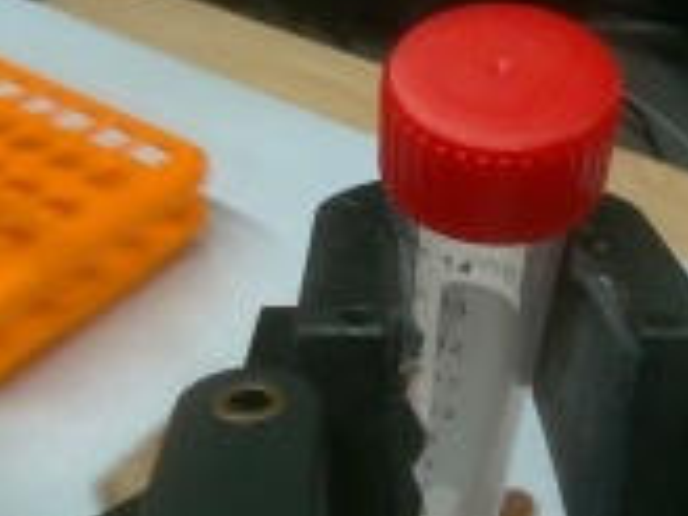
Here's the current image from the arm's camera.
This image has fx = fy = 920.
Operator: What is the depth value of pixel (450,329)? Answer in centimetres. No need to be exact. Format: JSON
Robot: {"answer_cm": 8}
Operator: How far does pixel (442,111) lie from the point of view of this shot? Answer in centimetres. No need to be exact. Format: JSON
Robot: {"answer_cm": 7}
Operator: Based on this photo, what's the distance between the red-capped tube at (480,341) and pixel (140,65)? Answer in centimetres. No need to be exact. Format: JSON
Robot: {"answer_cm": 48}
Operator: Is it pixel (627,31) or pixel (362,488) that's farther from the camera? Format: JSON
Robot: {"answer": "pixel (627,31)"}
